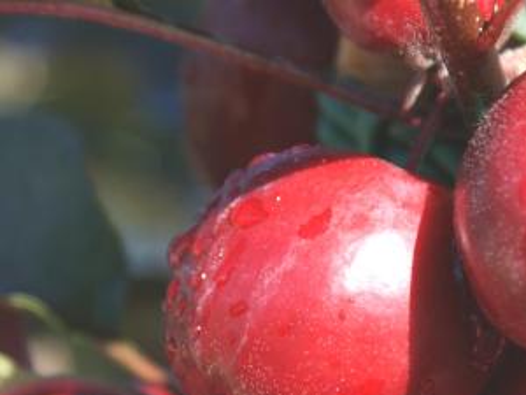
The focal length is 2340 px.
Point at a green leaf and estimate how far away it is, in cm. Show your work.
Position in the image: (384, 139)
Edge pixels: (319, 116), (458, 164)
Apparent size = sqrt((458 - 319)^2 + (164 - 116)^2) = 147 px
True size: about 1.9 cm
Depth = focal length * true size / apparent size = 2340 * 1.9 / 147 = 30.2 cm
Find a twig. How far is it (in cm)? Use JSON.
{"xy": [426, 132], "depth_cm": 25.6}
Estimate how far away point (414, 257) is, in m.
0.241
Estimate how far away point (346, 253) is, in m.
0.239
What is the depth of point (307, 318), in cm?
23.9
